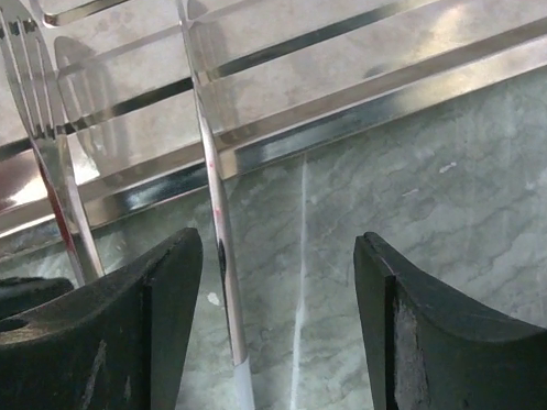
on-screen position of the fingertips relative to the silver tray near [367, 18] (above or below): below
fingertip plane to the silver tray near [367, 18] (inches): 3
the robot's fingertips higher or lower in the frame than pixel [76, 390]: higher
